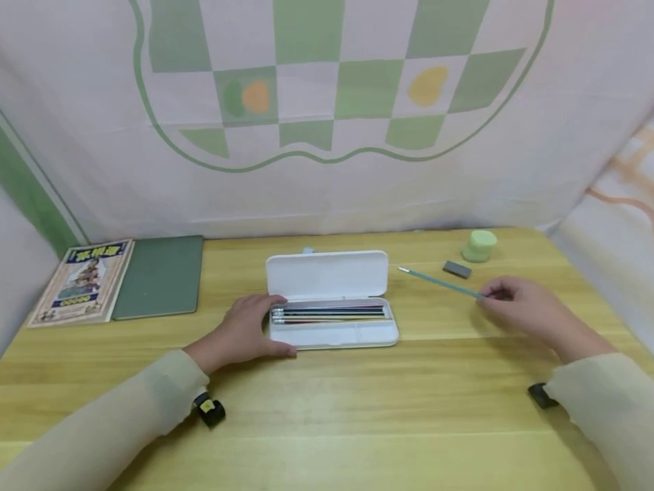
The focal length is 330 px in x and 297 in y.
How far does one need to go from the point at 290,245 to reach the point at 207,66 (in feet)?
1.266

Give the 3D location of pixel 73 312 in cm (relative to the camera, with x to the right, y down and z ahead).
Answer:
(-44.0, 13.0, 51.2)

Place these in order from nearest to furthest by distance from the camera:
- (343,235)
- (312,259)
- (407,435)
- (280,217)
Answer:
(407,435)
(312,259)
(280,217)
(343,235)

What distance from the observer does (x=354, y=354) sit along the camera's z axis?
51.4cm

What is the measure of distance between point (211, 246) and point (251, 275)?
13.2 cm

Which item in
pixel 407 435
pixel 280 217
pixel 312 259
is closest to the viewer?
pixel 407 435

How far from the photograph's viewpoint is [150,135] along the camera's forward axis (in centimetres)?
46.7

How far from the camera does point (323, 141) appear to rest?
0.526 metres

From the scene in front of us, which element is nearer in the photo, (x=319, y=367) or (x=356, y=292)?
(x=319, y=367)

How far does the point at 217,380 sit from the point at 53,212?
478 millimetres

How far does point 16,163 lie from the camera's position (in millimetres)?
485

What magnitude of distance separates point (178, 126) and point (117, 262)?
33.1 cm

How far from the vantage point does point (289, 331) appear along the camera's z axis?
1.721ft

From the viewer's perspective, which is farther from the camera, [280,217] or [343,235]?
[343,235]

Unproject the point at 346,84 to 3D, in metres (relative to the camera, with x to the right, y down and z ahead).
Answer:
(0.026, -0.248, 0.461)

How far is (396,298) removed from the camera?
0.602 metres

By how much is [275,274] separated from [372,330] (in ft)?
0.608

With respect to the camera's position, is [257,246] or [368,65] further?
[257,246]

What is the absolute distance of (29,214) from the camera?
0.524 m

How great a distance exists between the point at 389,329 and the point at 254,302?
8.65 inches

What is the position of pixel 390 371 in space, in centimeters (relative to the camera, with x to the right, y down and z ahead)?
(9.2, 20.6, 50.0)

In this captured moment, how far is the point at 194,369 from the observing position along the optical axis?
0.385 metres

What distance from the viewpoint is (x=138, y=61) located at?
39.3 centimetres
